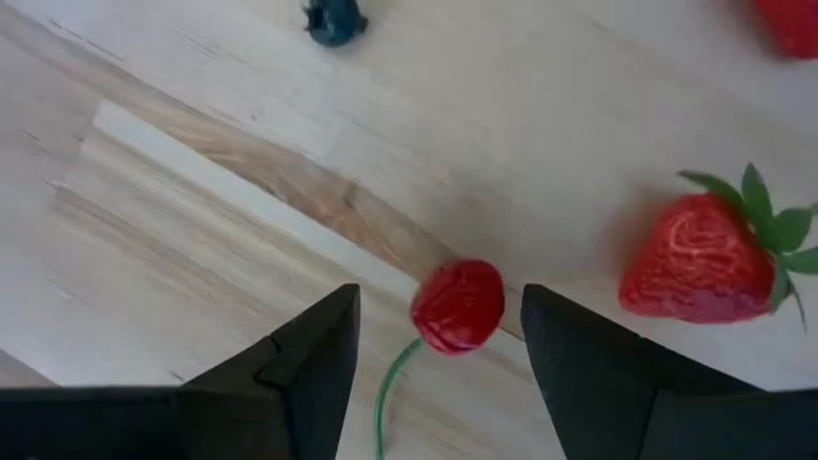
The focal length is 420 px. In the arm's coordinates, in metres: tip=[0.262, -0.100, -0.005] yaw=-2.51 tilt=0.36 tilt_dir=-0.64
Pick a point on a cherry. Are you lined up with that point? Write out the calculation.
Cherry: at (459, 304)
Spot straight below the gripper: (450, 306)
Offset right in the picture: about 0.002 m
Offset up in the picture: about 0.001 m
Picture right, in the arm's axes = (cos(yaw), sin(yaw)) = (cos(-2.51), sin(-2.51)) = (-0.807, -0.590)
Picture up, in the arm's axes = (-sin(yaw), cos(yaw)) = (0.590, -0.807)
Move = offset right * picture right + offset up * picture up = 0.002 * (-0.807, -0.590) + 0.001 * (0.590, -0.807) = (-0.001, -0.002) m
New position = tip + move = (0.262, -0.100) + (-0.001, -0.002) = (0.261, -0.102) m
Length of the move = sqrt((-0.001)^2 + (-0.002)^2) = 0.002 m
Lined up (within 0.02 m)? 0.002 < 0.02, so yes
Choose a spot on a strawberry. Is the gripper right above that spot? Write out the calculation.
Strawberry: at (697, 260)
Spot straight below the gripper: (450, 306)
Offset right in the picture: about 0.055 m
Offset up in the picture: about 0.013 m
Picture right, in the arm's axes = (cos(yaw), sin(yaw)) = (cos(-2.51), sin(-2.51)) = (-0.807, -0.590)
Picture up, in the arm's axes = (-sin(yaw), cos(yaw)) = (0.590, -0.807)
Move = offset right * picture right + offset up * picture up = 0.055 * (-0.807, -0.590) + 0.013 * (0.590, -0.807) = (-0.037, -0.043) m
New position = tip + move = (0.262, -0.100) + (-0.037, -0.043) = (0.225, -0.143) m
Length of the move = sqrt((-0.037)^2 + (-0.043)^2) = 0.057 m
Lined up (within 0.02 m)? 0.057 >= 0.02, so no
